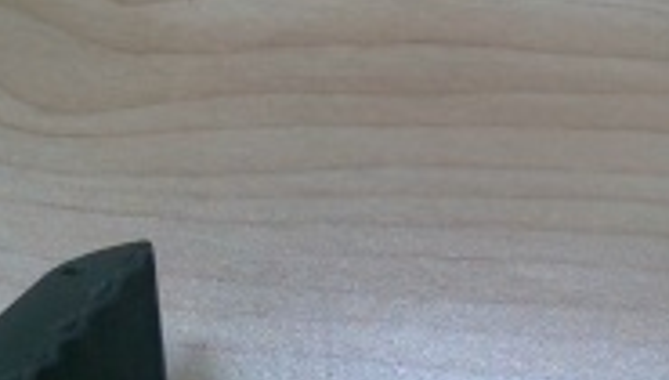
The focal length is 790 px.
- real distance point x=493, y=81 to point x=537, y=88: 7 mm
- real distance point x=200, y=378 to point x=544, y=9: 86 mm
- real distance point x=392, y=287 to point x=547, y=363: 24 mm
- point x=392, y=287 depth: 112 mm
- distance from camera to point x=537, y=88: 130 mm
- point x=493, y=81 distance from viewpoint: 131 mm
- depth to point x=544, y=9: 139 mm
